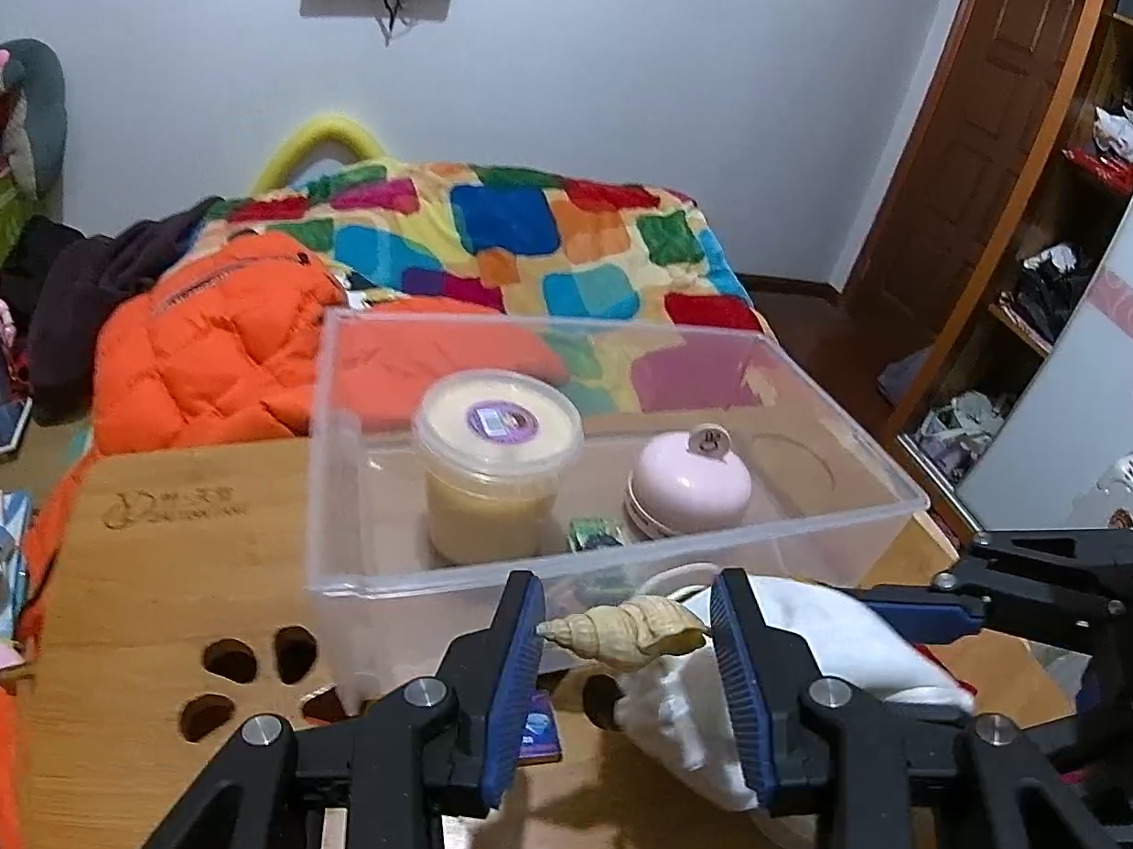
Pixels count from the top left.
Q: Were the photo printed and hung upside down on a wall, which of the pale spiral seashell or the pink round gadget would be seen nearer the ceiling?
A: the pale spiral seashell
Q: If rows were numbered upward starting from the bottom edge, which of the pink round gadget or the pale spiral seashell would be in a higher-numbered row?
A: the pink round gadget
